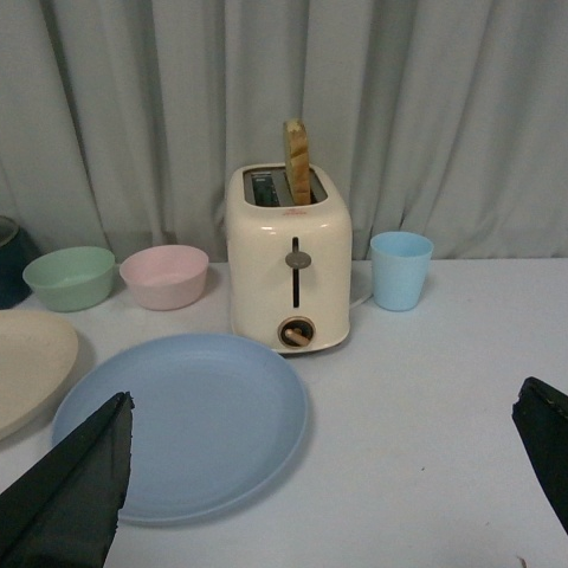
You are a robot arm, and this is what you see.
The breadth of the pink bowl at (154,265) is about 11.2 centimetres.
